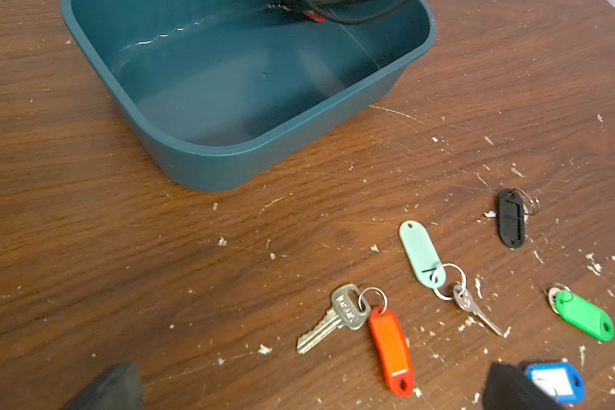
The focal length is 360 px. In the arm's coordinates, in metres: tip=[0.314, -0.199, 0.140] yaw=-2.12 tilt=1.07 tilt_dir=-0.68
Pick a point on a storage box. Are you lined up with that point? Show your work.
Storage box: pixel (234, 158)
Where the gripper would land if lowered vertically: (248, 396)
Error right in the picture: about -0.023 m
Error up in the picture: about 0.101 m
Picture right, in the arm's axes = (cos(yaw), sin(yaw)) = (cos(-2.12), sin(-2.12)) = (-0.522, -0.853)
Picture up, in the arm's axes = (-sin(yaw), cos(yaw)) = (0.853, -0.522)
Move = error right * picture right + error up * picture up = -0.023 * (-0.522, -0.853) + 0.101 * (0.853, -0.522) = (0.098, -0.033) m
Target = tip + move = (0.314, -0.199) + (0.098, -0.033) = (0.412, -0.232) m
Distance to move = sqrt(0.098^2 + (-0.033)^2) = 0.103 m
Lined up (within 0.02 m)? 0.103 >= 0.02, so no
